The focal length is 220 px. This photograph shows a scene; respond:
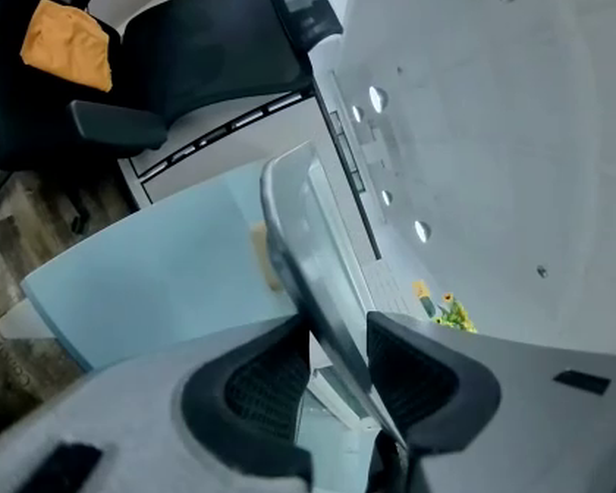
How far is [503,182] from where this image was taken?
259.0cm

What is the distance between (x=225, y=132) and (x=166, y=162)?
0.30m

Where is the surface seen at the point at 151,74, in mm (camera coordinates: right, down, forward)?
(-491, -483, 472)

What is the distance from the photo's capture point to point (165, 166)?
838mm

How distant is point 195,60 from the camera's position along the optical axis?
0.47 m

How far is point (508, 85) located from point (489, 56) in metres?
0.48

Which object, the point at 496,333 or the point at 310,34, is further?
the point at 496,333

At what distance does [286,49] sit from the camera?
50.0 centimetres

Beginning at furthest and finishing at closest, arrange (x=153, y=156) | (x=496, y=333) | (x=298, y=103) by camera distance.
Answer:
(x=496, y=333)
(x=153, y=156)
(x=298, y=103)

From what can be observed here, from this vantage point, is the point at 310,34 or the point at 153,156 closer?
the point at 310,34

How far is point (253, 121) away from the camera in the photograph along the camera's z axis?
74.2cm

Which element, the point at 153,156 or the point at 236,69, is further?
the point at 153,156

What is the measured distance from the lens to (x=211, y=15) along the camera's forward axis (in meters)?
0.43

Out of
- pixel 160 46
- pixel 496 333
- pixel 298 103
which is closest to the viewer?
pixel 160 46

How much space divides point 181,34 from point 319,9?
0.43 m

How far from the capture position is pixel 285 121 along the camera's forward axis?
28.92 inches

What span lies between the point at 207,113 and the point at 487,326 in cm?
452.5

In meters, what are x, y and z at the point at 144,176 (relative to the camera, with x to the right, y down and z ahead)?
(-0.740, -0.279, 0.854)

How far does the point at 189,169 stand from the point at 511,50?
3445 millimetres

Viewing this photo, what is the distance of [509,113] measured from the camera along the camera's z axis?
1877 mm

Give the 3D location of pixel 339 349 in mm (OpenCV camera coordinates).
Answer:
(15, 52, 109)

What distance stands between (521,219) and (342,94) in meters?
5.89

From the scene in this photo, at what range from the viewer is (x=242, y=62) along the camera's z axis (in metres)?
0.49
